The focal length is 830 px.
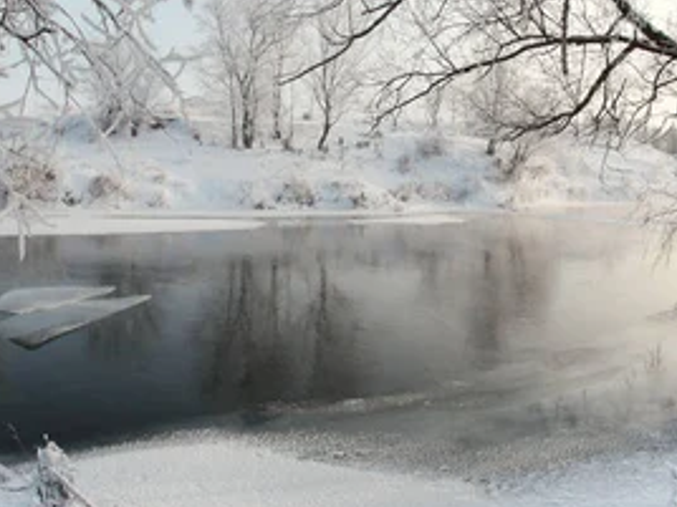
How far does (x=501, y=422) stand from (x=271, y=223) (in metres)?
17.9

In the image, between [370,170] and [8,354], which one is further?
[370,170]

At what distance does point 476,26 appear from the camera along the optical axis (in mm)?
6822

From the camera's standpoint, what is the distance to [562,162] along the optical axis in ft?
122

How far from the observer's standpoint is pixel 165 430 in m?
7.83

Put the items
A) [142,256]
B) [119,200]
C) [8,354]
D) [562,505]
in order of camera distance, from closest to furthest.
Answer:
[562,505] < [8,354] < [142,256] < [119,200]

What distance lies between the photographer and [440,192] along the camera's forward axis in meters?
34.1

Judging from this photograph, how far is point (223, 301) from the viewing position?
13672 mm

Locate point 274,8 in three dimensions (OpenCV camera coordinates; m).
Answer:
(-0.53, -2.04, 6.80)

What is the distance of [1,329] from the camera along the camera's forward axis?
11.3m

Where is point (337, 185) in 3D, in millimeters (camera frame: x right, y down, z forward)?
(-35, -2618, 31480)

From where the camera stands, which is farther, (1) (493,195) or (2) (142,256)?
(1) (493,195)

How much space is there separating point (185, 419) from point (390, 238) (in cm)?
1471

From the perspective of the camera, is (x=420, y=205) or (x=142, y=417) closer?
(x=142, y=417)

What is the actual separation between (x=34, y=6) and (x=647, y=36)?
549cm

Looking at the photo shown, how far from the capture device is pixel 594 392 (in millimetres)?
9029

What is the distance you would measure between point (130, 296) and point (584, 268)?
9.42 meters

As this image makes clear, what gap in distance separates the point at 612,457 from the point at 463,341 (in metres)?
4.24

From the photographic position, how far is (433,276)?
16439 millimetres

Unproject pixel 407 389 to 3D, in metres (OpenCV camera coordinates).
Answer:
(0.76, 1.46, 9.13)

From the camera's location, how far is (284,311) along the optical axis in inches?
515

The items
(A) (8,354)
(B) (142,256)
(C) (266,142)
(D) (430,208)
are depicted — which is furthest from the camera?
(C) (266,142)

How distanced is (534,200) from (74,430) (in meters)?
29.3
